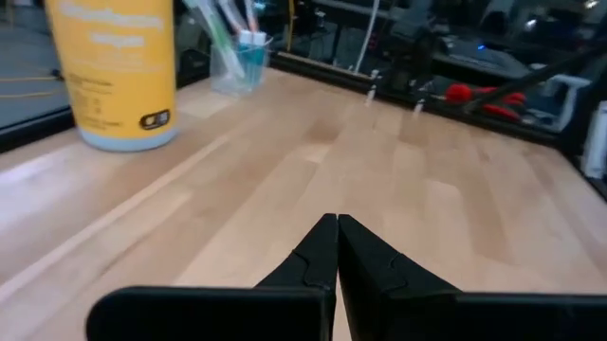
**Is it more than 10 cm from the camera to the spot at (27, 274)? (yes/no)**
Yes.

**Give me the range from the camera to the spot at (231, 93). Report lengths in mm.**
Approximately 568 mm.

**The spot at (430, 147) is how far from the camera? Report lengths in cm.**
I'd say 52.8 cm.

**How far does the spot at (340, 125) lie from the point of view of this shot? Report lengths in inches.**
The spot at (340, 125) sits about 21.0 in away.

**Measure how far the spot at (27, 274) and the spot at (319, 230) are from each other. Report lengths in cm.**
approx 24.0 cm

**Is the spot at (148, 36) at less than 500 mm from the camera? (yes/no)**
Yes.

